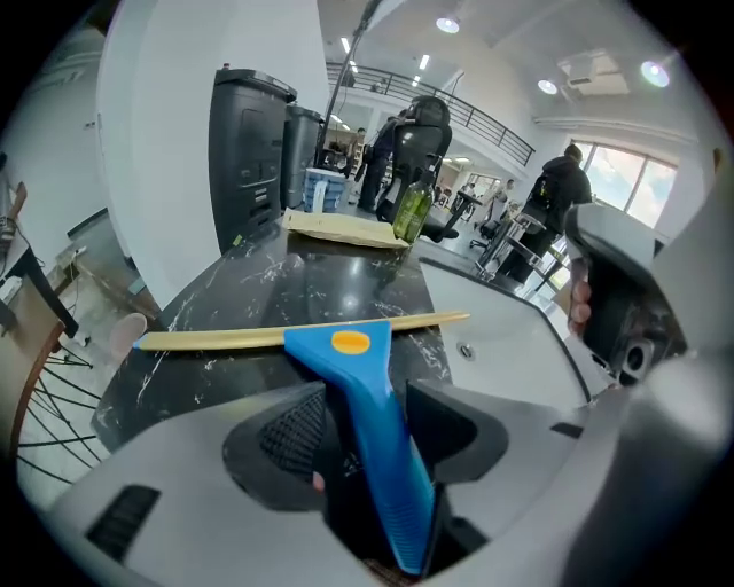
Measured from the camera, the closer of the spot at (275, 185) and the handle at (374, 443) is the handle at (374, 443).
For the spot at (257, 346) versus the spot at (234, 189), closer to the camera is the spot at (257, 346).
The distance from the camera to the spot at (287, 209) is 27.7 centimeters.
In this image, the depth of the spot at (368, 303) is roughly 19.1 centimeters.
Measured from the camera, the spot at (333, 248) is 25.7 centimeters away.
